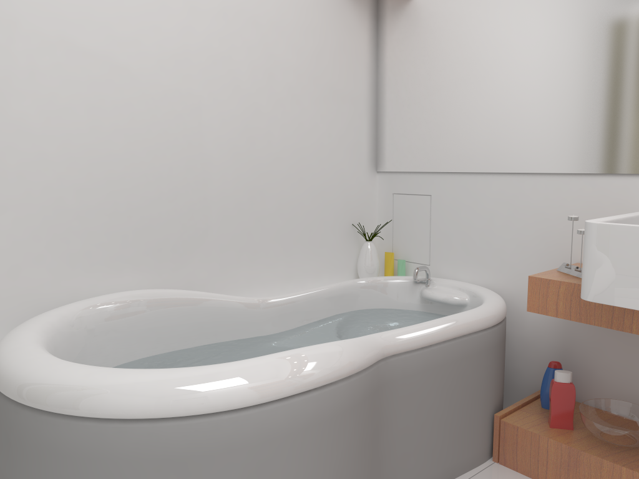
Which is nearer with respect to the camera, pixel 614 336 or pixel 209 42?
pixel 614 336

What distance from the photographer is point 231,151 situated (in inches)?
88.5

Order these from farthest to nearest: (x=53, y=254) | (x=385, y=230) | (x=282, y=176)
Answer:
1. (x=385, y=230)
2. (x=282, y=176)
3. (x=53, y=254)

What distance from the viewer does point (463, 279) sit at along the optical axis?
8.13ft

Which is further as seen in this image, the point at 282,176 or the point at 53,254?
the point at 282,176

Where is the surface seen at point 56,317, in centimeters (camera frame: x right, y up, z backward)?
(-77, -23, -162)

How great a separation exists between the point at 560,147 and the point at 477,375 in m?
0.91

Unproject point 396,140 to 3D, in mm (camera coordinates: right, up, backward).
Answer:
(374, 483, -2687)

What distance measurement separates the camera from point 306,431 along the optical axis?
126cm

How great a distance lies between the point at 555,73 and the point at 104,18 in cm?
163

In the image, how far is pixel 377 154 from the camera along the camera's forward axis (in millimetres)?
2790

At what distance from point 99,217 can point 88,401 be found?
957 millimetres

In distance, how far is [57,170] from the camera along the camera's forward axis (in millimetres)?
1827

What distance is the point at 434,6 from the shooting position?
245 cm

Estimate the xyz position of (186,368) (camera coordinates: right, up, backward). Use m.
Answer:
(-0.28, -0.28, -1.18)

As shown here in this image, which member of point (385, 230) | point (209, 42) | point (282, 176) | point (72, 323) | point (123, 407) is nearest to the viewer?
point (123, 407)

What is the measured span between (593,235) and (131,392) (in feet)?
4.01

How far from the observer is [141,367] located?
1815 mm

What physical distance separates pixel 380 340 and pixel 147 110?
1169mm

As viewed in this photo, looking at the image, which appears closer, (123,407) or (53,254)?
(123,407)

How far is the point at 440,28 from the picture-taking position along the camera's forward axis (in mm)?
2435

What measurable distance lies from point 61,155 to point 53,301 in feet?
1.60

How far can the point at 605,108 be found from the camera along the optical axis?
1945 millimetres
